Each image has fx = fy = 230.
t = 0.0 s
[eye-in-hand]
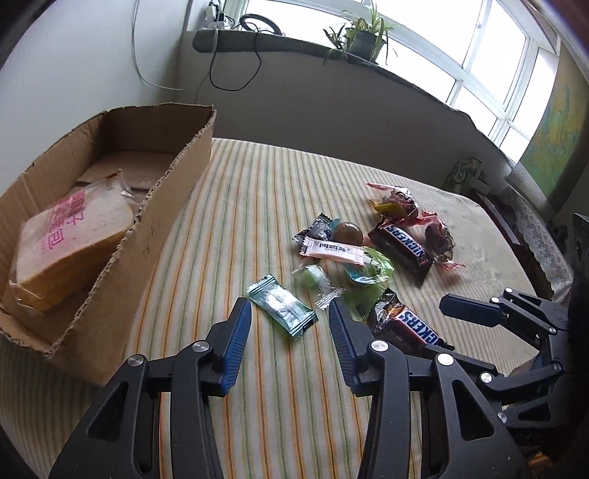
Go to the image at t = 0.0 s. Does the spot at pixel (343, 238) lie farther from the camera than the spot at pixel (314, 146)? Nope.
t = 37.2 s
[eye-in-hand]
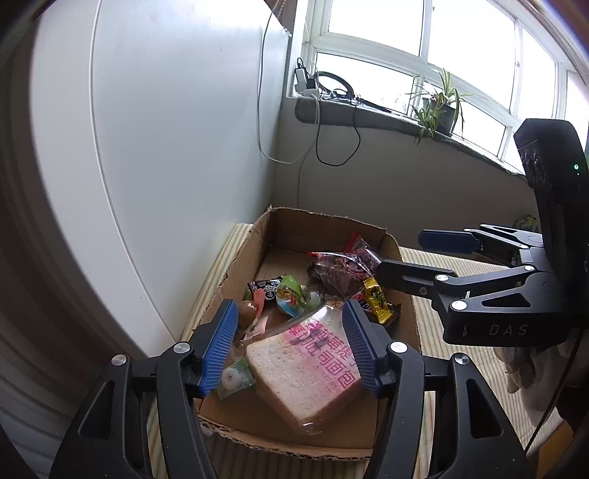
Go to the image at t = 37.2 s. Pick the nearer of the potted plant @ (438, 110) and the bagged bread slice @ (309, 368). The bagged bread slice is closer to the camera.
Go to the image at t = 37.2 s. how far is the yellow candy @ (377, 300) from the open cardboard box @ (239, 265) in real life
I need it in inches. Approximately 5 inches.
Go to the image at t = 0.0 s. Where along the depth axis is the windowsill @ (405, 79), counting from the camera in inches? Close to 20 inches.
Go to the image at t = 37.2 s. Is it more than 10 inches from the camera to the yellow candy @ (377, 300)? Nope.
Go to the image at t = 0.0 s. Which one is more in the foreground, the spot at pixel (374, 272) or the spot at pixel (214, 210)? Closer: the spot at pixel (374, 272)
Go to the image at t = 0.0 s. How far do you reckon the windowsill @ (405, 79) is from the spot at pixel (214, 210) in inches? 29 inches
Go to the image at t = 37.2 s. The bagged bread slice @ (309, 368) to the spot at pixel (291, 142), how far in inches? approx 25 inches
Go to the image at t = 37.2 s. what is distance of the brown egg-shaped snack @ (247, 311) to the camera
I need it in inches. About 8 inches from the camera.
